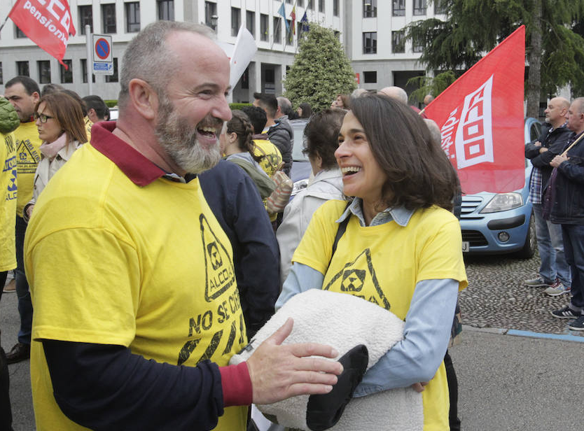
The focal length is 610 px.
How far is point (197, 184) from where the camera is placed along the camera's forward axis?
6.18 ft

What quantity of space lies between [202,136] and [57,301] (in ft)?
2.03

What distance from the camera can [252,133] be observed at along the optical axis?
4468 millimetres

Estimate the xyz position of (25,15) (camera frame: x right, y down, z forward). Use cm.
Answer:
(-368, -276, 854)

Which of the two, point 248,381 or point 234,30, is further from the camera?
point 234,30

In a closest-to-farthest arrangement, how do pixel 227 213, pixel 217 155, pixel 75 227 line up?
pixel 75 227
pixel 217 155
pixel 227 213

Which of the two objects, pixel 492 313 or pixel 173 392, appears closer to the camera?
pixel 173 392

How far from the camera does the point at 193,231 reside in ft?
5.66

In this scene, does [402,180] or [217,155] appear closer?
[217,155]

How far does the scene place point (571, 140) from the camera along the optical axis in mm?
6499

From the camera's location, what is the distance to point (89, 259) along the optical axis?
1.42 meters

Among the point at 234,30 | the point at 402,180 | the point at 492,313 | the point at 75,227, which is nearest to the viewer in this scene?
the point at 75,227

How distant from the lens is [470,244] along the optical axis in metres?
8.11

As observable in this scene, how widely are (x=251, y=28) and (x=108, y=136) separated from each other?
45.2 meters

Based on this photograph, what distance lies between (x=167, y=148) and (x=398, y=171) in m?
0.84

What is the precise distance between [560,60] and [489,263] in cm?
992

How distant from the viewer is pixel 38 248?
1.45 m

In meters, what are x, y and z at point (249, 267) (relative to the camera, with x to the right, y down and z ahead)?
(-0.22, 0.27, 3.12)

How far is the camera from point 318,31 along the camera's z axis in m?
35.6

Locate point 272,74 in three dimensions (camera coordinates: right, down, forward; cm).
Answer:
(-157, -1148, 5012)

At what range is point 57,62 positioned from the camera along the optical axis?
136 feet

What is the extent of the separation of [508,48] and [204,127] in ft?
13.1

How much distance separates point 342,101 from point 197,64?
20.6 ft
